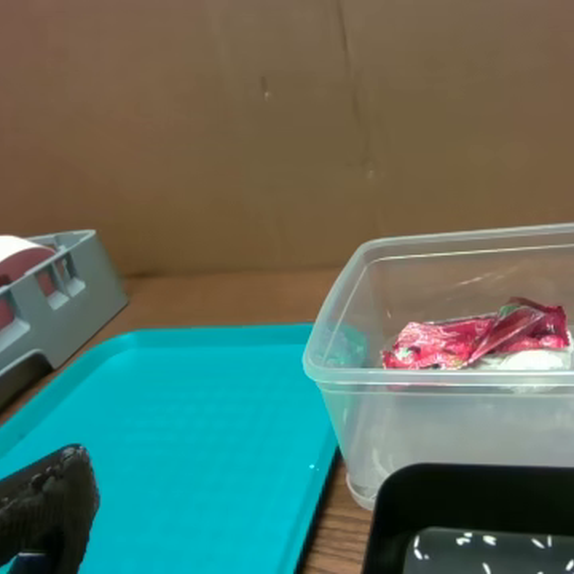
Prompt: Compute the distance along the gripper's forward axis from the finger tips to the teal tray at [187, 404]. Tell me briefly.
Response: Around 0.292 meters to go.

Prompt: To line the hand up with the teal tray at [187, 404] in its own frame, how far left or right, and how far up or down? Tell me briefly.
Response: You'd move 0.134 meters left and 0.209 meters down.

